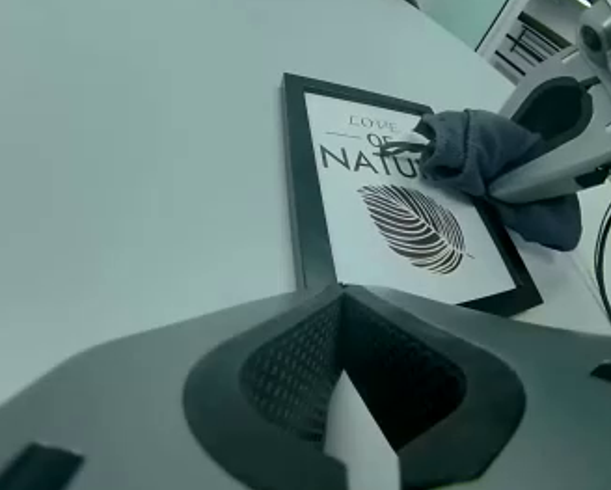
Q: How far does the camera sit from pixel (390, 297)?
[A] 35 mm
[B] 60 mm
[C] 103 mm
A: C
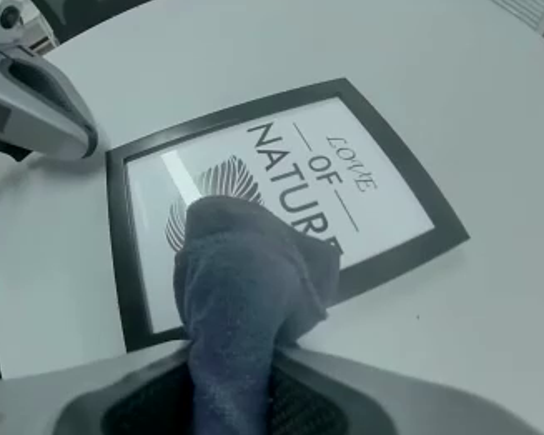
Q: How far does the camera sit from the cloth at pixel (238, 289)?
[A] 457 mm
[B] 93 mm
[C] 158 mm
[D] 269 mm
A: B
